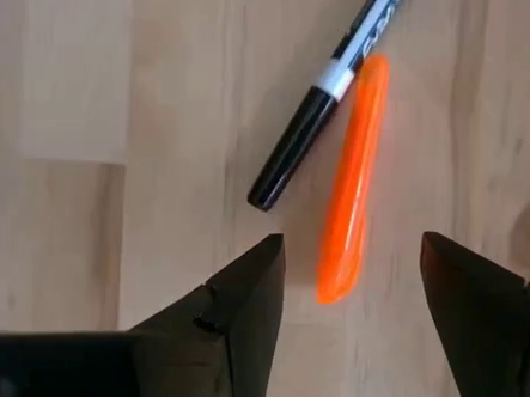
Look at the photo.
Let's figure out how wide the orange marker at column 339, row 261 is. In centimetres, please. 1.1
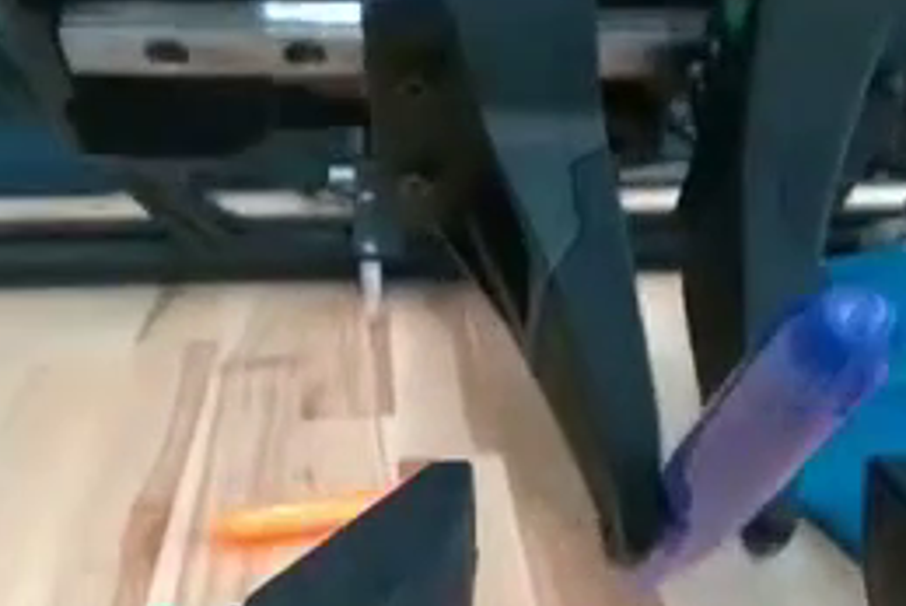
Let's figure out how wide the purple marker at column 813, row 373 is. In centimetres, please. 1.2
